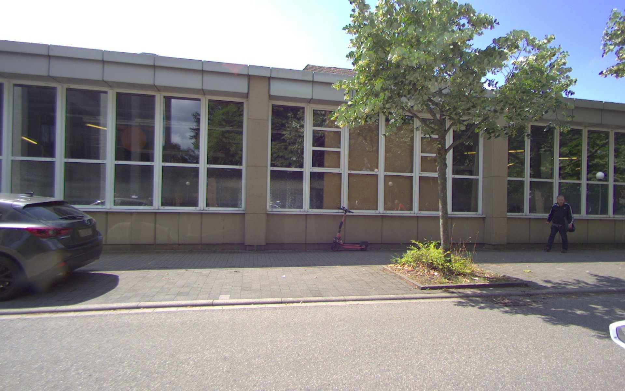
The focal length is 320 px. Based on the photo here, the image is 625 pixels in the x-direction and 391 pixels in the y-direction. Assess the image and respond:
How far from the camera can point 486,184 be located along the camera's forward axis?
10.3 m

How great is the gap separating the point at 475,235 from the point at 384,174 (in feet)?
11.8

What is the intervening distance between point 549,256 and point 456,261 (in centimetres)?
418

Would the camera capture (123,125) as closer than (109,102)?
No

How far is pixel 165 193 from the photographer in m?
9.81

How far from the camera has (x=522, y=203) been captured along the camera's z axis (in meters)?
11.0

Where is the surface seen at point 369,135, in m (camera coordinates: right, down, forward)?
(1.70, -1.88, 10.00)

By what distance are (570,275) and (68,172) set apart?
13677mm

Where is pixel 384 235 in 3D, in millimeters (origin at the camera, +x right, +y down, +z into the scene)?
(2155, 1121, 9861)

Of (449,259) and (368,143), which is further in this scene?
(368,143)

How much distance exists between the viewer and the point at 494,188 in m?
10.2

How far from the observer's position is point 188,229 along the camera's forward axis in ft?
28.5

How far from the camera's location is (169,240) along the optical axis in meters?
8.63

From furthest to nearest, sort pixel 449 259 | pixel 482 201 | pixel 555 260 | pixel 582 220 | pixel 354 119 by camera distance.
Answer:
pixel 582 220
pixel 482 201
pixel 555 260
pixel 449 259
pixel 354 119

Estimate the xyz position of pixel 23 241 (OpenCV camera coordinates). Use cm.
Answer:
(-413, 60, 455)

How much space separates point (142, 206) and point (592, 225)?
48.5 feet

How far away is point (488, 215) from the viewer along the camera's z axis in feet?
33.5

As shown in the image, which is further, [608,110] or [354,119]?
[608,110]

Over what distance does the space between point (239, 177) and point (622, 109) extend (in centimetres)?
1321

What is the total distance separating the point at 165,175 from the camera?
12.5 meters

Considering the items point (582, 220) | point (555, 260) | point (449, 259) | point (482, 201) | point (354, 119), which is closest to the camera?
point (354, 119)

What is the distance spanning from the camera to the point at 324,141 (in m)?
9.71

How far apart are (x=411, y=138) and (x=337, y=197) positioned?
2.96 m
